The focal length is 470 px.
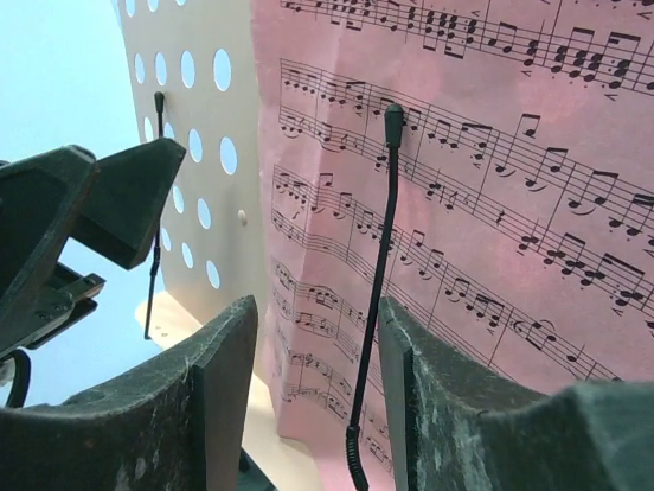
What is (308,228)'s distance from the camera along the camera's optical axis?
192 mm

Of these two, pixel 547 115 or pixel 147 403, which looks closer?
pixel 147 403

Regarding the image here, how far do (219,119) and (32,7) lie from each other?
70.5 centimetres

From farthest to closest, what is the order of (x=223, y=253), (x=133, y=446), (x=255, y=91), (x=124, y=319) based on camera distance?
1. (x=124, y=319)
2. (x=223, y=253)
3. (x=255, y=91)
4. (x=133, y=446)

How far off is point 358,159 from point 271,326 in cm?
11.2

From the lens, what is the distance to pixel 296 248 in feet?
0.66

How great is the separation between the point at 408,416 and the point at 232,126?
7.28 inches

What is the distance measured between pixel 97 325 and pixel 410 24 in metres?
0.92

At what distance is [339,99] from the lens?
0.16 m

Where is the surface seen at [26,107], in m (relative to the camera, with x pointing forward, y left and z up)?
(0.742, 0.481, 0.221)

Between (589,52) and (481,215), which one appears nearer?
(589,52)

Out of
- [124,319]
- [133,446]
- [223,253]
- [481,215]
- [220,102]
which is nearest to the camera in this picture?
[133,446]

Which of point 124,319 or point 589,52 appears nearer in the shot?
point 589,52

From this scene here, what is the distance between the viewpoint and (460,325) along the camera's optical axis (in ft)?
0.50

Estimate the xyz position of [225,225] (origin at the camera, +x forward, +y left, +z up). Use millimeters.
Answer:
(266, 58, 11)

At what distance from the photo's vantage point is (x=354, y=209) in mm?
173

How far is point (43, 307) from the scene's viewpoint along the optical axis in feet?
0.66

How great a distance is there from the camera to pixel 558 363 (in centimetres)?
12.8

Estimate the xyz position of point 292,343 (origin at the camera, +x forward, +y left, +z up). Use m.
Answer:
(0.221, 0.017, -0.046)

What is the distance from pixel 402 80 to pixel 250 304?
83 mm

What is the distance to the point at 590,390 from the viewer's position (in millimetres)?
33

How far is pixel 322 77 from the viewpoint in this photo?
6.60 inches

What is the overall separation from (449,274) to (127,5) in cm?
26.9
